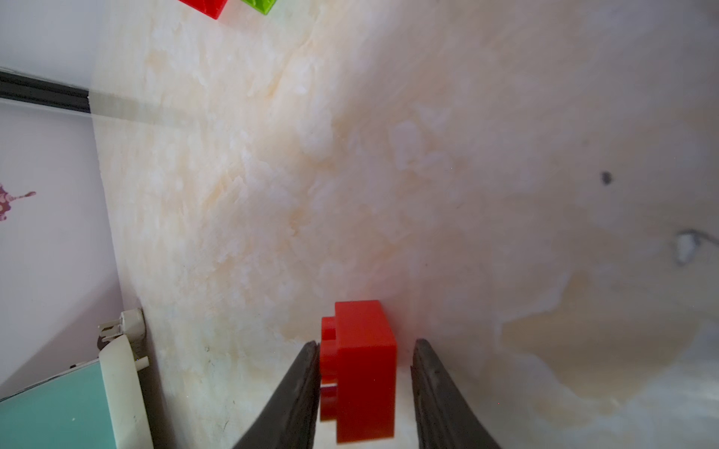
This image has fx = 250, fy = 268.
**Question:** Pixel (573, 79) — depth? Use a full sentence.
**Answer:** The camera sees pixel (573, 79) at a depth of 6.8 cm.

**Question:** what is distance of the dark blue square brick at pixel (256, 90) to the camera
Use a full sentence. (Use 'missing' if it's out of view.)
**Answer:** missing

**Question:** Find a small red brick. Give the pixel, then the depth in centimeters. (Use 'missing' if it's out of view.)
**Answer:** (362, 369), 8.1 cm

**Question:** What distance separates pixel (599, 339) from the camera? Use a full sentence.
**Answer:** Pixel (599, 339) lies at roughly 6.9 cm from the camera.

